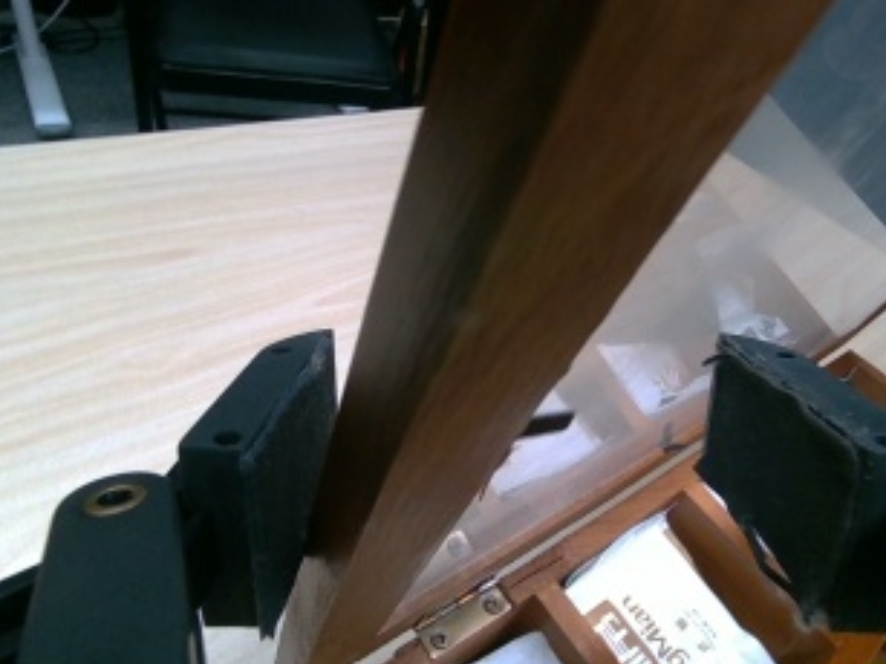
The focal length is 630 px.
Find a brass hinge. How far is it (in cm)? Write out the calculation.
Location: (480, 607)
Endpoints: (421, 643), (502, 593)
Apparent size = √((502 - 421)² + (643 - 593)²) = 95 px
Actual size ≈ 2.3 cm
Distance = focal length · actual size / apparent size = 630 · 2.3 / 95 = 15.3 cm
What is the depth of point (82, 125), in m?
1.371
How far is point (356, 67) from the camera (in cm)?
99.4
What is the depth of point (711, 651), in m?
0.174
